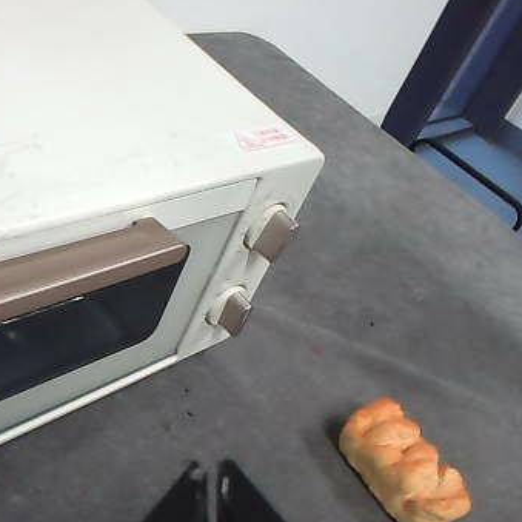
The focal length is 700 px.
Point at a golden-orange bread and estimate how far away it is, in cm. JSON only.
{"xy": [405, 464], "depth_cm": 50.7}
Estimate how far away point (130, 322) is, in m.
0.438
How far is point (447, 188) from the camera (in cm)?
97.6
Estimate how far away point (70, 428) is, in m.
0.480
